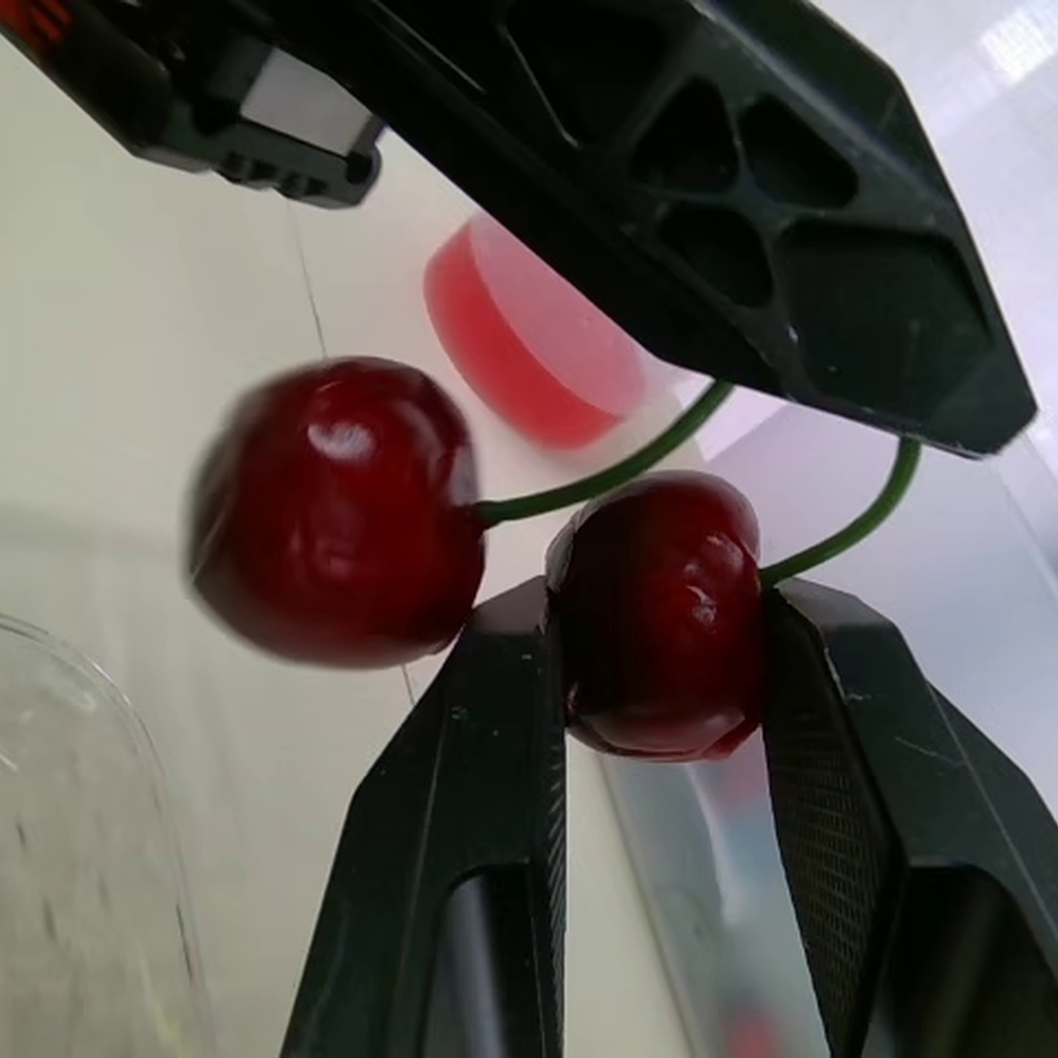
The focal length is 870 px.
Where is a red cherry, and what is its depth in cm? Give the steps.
Pixel: (336, 530)
Edges: (337, 362), (337, 664)
Size in pixels = 664 - 362 = 302 px
Real size ≈ 3.1 cm
Distance = focal length · real size / size in pixels = 870 · 3.1 / 302 = 8.9 cm
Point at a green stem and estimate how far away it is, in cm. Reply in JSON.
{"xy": [492, 512], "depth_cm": 9.7}
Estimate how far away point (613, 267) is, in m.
0.068
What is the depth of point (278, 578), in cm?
8.2
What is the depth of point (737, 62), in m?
0.060
